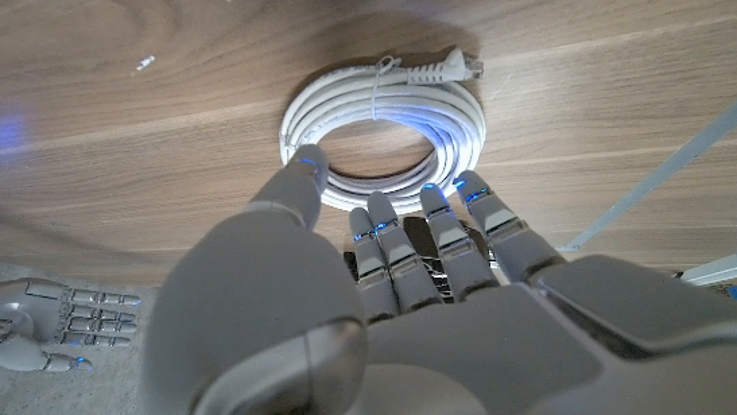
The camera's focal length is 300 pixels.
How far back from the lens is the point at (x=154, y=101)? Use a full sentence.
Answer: Along the camera's viewing axis, the point at (x=154, y=101) is 0.214 m out.
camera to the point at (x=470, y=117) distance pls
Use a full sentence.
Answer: Along the camera's viewing axis, the point at (x=470, y=117) is 0.198 m out.
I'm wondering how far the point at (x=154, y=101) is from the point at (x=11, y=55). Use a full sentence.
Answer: The distance from the point at (x=11, y=55) to the point at (x=154, y=101) is 0.079 m.
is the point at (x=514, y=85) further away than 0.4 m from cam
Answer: No
